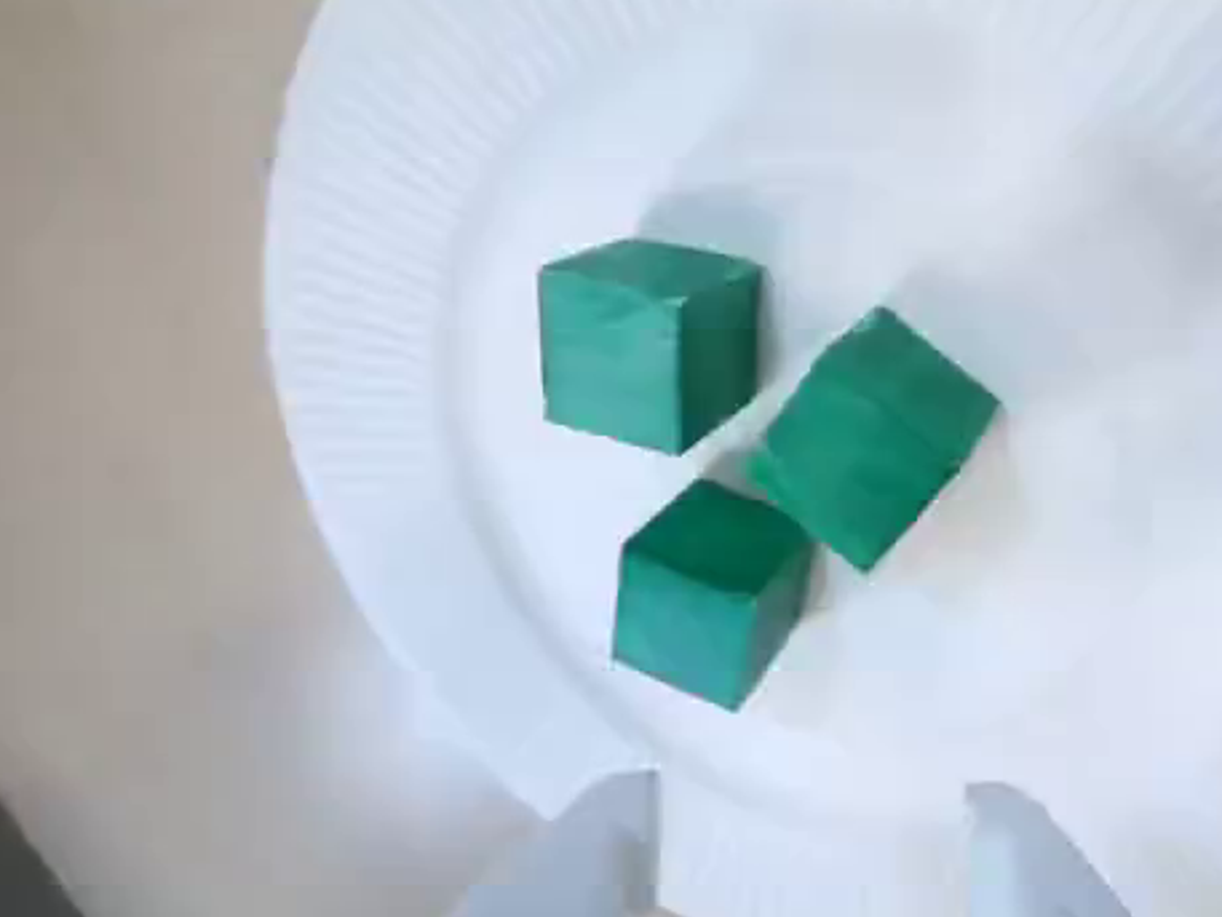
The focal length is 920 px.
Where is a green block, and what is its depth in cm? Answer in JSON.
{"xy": [645, 322], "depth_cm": 12.7}
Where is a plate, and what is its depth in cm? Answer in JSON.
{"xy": [1073, 167], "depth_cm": 12.2}
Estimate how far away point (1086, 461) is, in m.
0.137
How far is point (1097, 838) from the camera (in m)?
0.155
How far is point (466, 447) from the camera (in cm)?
18.3
